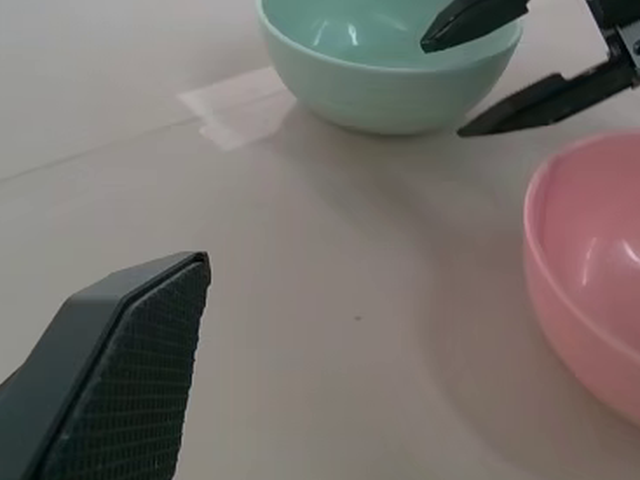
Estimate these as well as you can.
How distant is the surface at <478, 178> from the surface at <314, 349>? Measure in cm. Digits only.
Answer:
12.3
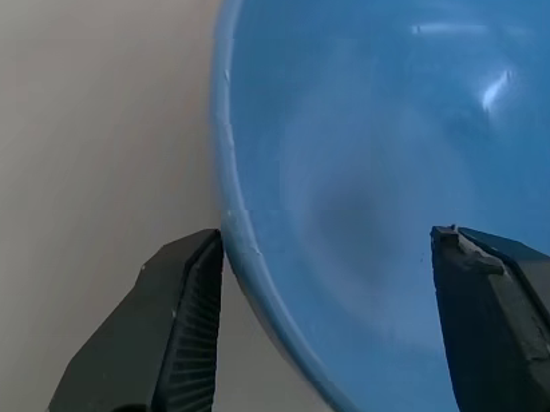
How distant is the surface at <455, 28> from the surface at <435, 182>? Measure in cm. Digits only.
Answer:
4.5
